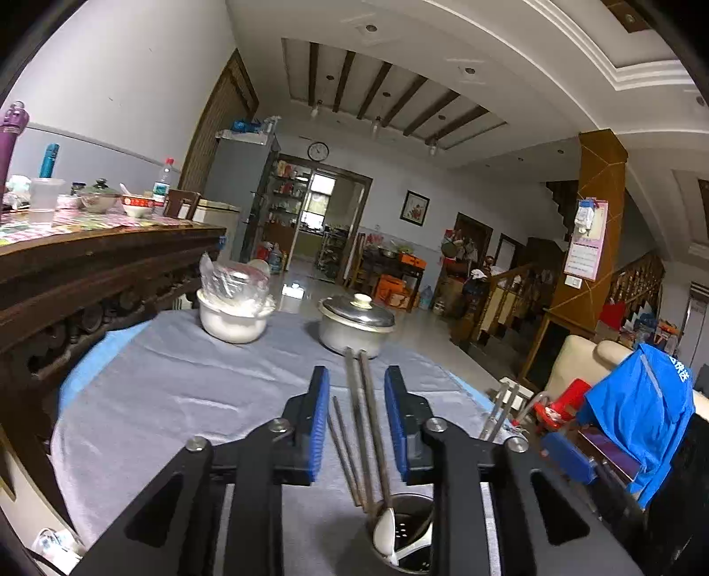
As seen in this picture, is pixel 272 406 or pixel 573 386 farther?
pixel 573 386

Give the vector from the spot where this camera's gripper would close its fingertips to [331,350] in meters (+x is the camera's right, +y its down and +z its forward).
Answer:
(-0.057, 0.082, 0.548)

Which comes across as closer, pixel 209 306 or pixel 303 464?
pixel 303 464

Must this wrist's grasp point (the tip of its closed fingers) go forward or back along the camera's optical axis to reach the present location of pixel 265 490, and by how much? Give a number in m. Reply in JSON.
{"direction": "back", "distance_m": 0.074}

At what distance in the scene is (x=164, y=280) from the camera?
586 mm

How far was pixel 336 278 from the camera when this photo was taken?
502.7 cm

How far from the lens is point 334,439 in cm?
36.7

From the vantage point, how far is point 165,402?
0.303 m

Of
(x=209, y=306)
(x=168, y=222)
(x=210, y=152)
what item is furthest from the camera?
(x=210, y=152)

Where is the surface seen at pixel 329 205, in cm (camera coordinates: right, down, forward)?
(-45.7, -184.6, 485.6)

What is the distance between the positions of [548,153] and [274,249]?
4.511m

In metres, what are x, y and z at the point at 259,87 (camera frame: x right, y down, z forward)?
(-1.331, -3.043, 2.737)

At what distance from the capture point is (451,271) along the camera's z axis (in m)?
5.218

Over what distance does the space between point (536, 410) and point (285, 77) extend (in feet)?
14.156

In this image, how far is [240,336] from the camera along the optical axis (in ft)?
1.788

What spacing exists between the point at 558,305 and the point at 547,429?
1.060 metres

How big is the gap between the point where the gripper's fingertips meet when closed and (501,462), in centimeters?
8.1

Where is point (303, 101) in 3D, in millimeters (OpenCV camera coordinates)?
(-768, -3110, 3274)

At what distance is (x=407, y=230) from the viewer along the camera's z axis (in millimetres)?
4934

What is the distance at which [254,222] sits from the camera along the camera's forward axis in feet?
10.124

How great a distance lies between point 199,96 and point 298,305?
2501 mm

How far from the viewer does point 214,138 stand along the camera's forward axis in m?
2.374

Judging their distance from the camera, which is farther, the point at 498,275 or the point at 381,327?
the point at 498,275

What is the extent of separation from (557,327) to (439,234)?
3514 millimetres

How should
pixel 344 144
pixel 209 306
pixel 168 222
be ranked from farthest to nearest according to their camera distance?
pixel 344 144 → pixel 168 222 → pixel 209 306

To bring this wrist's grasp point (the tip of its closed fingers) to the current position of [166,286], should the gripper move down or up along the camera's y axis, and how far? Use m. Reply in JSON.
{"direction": "up", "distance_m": 0.081}
